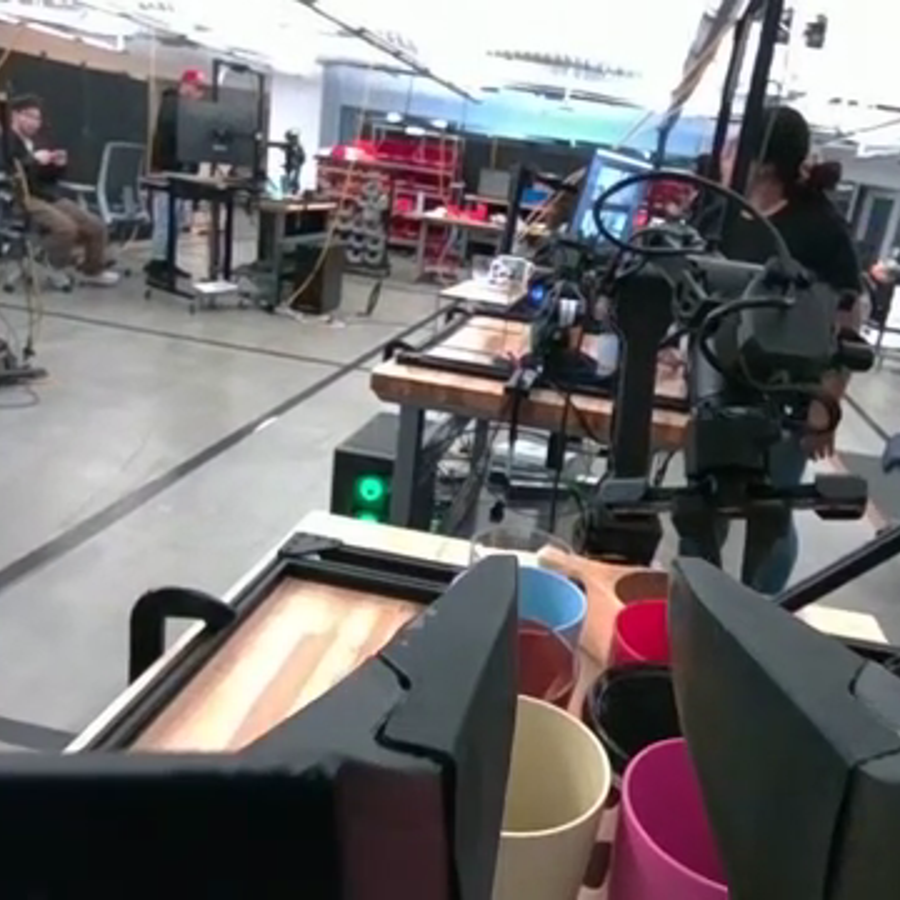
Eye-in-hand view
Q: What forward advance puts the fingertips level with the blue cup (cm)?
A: I'd say 31.7 centimeters.
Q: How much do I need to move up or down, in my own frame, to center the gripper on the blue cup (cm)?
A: 18.5 centimeters down in the wrist view.
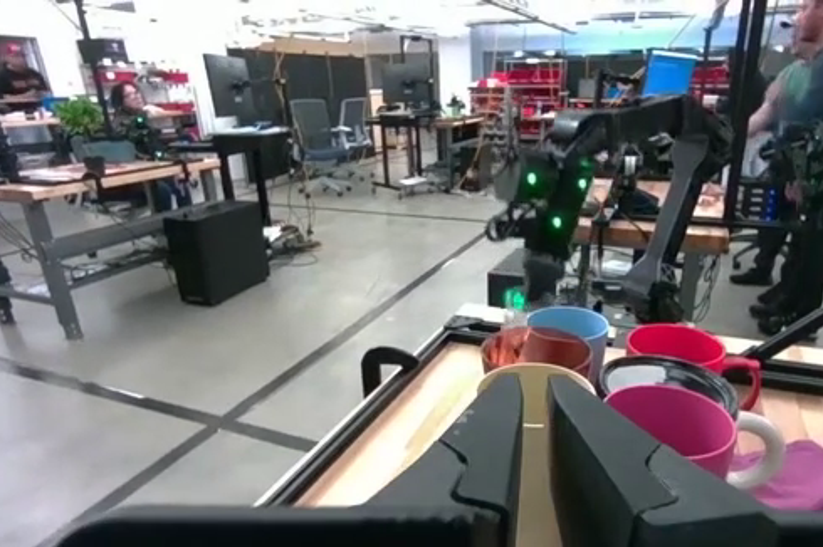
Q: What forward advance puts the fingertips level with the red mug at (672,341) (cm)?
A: I'd say 36.3 centimeters.
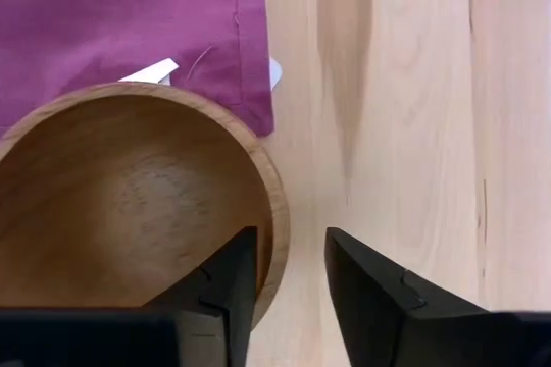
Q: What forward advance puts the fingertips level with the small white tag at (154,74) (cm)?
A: I'd say 5.5 centimeters.
